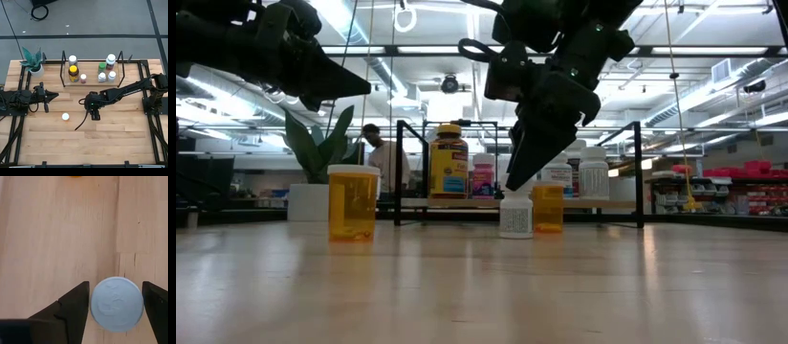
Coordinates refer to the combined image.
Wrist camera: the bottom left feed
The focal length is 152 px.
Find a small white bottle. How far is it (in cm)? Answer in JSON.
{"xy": [116, 304], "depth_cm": 8.9}
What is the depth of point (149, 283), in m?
0.102
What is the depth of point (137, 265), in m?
0.163
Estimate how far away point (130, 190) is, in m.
0.177
